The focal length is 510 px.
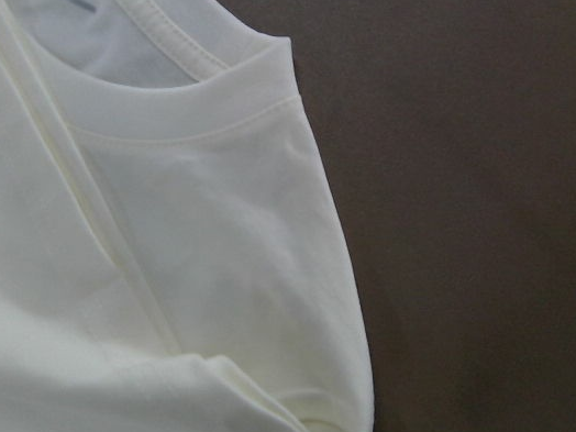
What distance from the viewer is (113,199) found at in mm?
188

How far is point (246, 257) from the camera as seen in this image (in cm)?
17.8

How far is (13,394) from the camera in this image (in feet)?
0.600

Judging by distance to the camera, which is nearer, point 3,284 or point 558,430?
point 558,430

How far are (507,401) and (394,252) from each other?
59 millimetres

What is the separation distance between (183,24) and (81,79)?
4.3 centimetres

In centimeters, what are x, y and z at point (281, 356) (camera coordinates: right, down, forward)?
(-0.2, 4.8, 17.3)

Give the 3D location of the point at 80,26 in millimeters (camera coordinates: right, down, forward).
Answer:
(-80, -73, 193)

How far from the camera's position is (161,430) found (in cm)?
17.8

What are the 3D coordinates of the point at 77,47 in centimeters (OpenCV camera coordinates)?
(-8.0, -6.4, 19.2)

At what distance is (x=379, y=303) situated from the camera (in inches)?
6.85

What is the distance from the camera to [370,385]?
16.9cm

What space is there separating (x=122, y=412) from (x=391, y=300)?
0.330ft

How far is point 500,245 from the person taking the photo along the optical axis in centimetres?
17.2

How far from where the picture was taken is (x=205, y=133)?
18.6 cm

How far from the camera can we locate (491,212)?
17.4 centimetres

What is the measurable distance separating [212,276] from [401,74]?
0.327ft

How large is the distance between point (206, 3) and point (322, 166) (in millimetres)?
78

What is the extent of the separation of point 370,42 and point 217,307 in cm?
11.1

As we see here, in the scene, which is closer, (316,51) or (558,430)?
(558,430)
